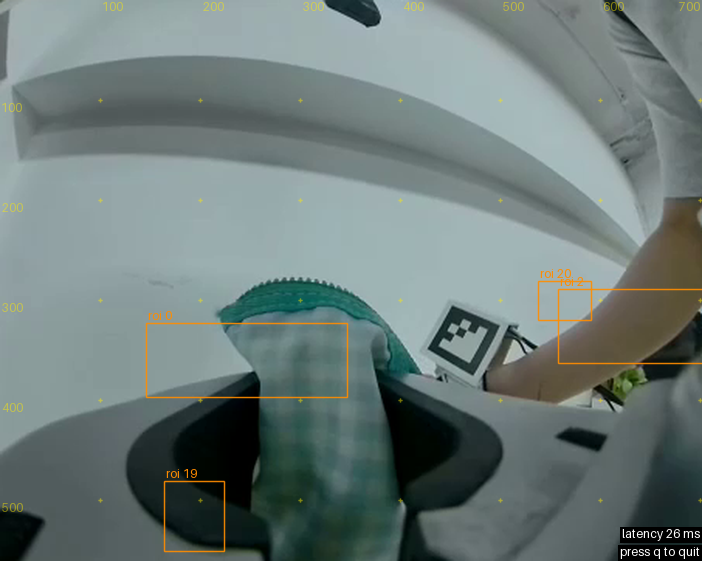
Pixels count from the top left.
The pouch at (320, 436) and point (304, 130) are 625 mm apart.
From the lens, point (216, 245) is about 406 mm away.
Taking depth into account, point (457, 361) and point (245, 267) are 382 mm apart.
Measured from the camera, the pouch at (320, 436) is 88 mm away.
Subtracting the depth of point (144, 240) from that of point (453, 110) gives 136 mm.
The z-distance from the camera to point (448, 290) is 584 mm.
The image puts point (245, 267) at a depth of 421 mm.
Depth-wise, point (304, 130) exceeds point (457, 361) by 309 mm.
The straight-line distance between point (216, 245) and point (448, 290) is 547 mm.
